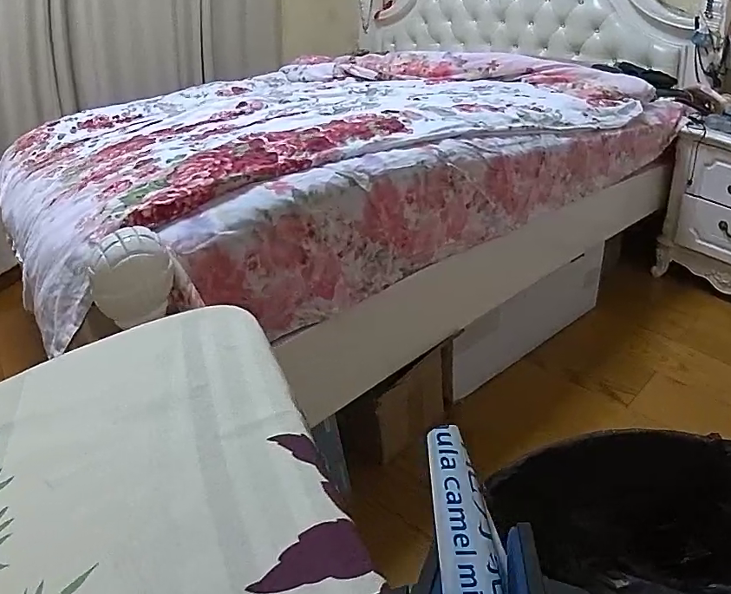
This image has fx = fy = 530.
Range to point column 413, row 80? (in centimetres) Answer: 168.0 centimetres
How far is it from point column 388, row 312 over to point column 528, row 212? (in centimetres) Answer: 39.0 centimetres
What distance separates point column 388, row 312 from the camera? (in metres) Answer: 0.854 metres
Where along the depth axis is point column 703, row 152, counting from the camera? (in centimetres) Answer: 138.6 centimetres
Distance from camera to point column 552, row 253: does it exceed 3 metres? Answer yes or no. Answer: No
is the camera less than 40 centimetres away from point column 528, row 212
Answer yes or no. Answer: No
